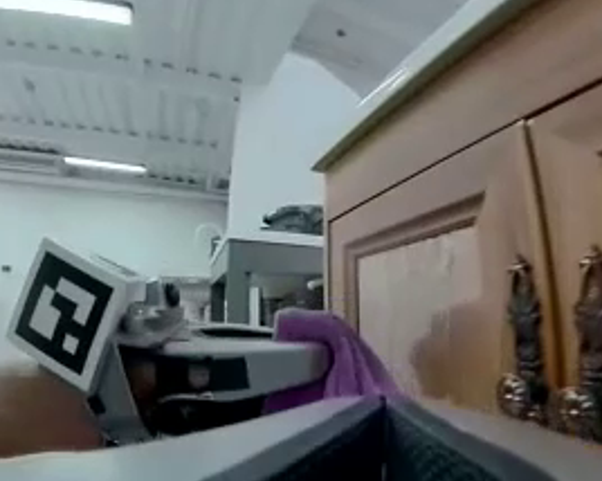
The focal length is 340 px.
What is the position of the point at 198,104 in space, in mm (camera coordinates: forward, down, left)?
(3867, -1561, 1236)

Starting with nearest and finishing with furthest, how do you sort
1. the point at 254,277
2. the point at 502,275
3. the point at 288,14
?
1. the point at 502,275
2. the point at 254,277
3. the point at 288,14

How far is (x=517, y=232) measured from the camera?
163 mm

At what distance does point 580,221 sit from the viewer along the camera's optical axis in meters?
0.127

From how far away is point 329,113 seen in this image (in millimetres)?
4416

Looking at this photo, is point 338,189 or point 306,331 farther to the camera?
point 338,189

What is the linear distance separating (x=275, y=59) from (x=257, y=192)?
1.198m

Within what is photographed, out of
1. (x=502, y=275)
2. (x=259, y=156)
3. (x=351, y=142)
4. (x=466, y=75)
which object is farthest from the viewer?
(x=259, y=156)

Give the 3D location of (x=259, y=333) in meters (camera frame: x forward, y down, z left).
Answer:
(0.257, 0.070, 0.032)

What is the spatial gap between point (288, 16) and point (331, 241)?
2647mm

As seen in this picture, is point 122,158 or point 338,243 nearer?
point 338,243

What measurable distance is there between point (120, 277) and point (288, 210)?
2.453m

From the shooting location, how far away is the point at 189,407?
0.205 m

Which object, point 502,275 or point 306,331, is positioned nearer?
point 502,275

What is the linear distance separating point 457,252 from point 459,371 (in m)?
0.084

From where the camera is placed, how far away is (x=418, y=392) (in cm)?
24.7

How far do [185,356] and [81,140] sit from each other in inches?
211.51

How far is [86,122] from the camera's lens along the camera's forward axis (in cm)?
414.5

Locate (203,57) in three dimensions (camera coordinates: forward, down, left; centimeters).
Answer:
(315.0, -177.1, 102.2)

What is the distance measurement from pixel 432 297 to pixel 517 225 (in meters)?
0.096

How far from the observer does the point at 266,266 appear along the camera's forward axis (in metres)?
0.962

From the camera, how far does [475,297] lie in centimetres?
19.7

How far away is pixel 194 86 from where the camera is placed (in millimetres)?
3403
